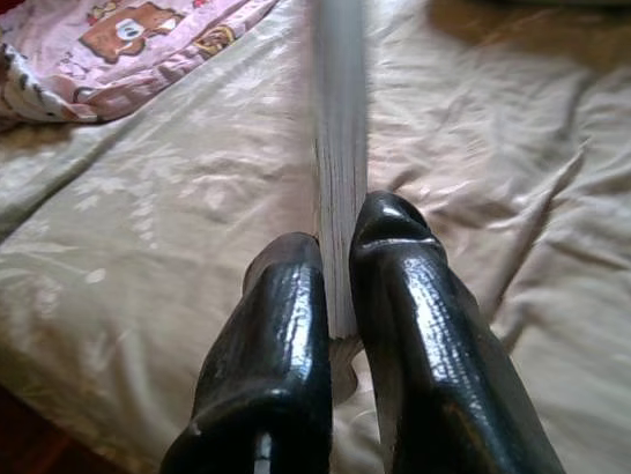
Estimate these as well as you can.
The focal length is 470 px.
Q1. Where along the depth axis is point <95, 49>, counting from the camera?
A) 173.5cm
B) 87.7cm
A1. B) 87.7cm

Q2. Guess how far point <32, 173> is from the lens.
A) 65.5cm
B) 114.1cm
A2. A) 65.5cm

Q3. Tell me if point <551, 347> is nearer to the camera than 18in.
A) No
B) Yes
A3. B) Yes

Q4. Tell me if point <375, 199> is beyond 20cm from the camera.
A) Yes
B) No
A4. B) No

